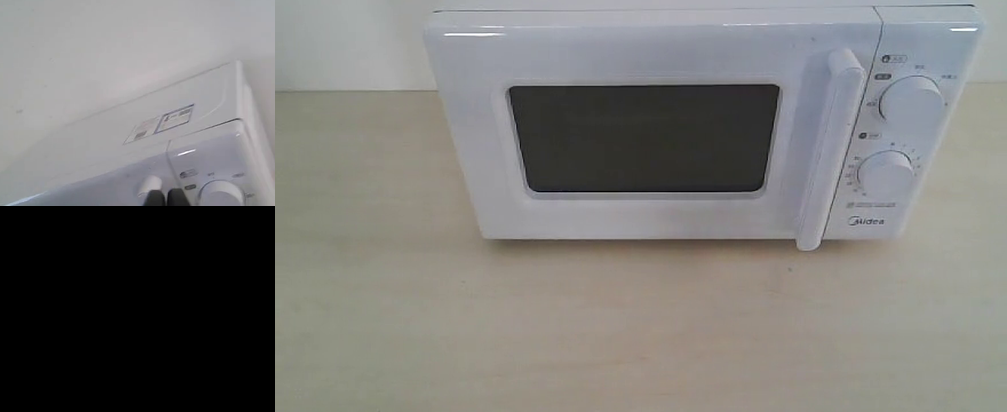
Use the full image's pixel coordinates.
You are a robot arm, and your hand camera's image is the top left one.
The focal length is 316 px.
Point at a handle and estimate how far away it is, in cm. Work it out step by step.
Pixel: (150, 183)
Opposite edges: (138, 190), (161, 180)
Size in the image = √((161 - 138)² + (190 - 180)²) = 25 px
Physical size ≈ 2.6 cm
Depth = focal length × physical size / size in the image = 316 × 2.6 / 25 = 32.9 cm
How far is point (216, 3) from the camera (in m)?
0.573
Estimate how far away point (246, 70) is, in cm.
61.2
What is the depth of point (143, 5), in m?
0.598
